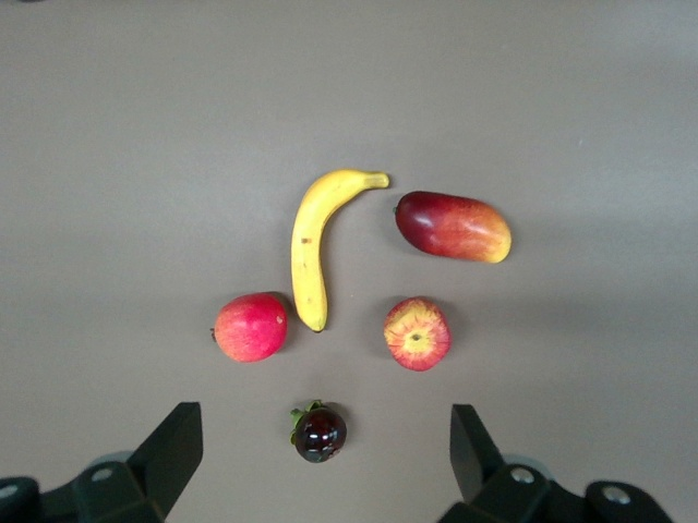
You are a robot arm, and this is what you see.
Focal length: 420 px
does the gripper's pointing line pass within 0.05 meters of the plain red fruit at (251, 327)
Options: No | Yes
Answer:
No
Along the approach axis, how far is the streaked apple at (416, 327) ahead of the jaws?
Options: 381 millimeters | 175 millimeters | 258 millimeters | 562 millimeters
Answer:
258 millimeters
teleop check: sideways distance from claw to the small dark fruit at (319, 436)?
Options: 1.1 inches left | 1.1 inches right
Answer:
1.1 inches left
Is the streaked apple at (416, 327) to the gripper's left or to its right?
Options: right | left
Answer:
right
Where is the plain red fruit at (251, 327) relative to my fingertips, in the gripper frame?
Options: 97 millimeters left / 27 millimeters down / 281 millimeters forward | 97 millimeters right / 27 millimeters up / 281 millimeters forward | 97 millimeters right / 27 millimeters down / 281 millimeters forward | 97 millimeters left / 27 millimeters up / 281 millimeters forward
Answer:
97 millimeters left / 27 millimeters down / 281 millimeters forward
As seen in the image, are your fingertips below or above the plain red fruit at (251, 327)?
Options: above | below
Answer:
below
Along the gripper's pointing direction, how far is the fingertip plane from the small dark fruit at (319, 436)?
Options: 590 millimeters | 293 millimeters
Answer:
293 millimeters
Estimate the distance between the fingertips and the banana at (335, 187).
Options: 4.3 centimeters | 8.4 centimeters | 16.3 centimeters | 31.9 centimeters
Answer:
31.9 centimeters
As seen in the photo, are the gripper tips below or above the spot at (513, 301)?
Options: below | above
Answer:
below
